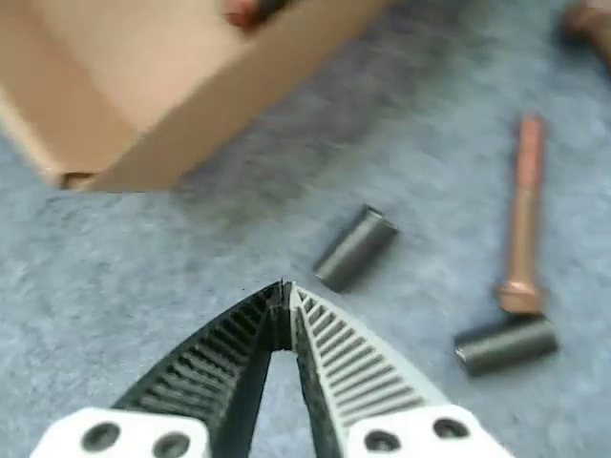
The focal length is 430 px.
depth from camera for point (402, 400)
83mm
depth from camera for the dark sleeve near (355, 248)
164mm
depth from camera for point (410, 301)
175mm
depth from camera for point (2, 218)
204mm
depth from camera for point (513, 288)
158mm
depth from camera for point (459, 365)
173mm
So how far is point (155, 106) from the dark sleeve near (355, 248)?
106mm
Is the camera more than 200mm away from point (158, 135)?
No
